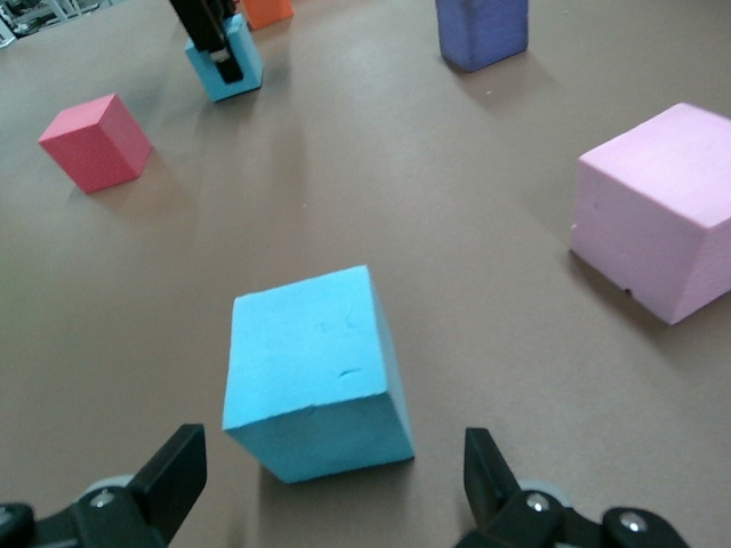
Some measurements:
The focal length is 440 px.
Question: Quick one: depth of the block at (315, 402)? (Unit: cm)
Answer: 15.1 cm

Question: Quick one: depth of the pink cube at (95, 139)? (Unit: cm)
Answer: 39.4 cm

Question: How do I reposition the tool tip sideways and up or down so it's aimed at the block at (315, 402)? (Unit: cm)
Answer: Left 0.7 cm, up 1.8 cm

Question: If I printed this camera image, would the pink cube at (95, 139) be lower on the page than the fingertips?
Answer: No

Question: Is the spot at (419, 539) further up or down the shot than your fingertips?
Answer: Down

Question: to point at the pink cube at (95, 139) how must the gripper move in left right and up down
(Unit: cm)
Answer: Left 23.3 cm, up 15.4 cm

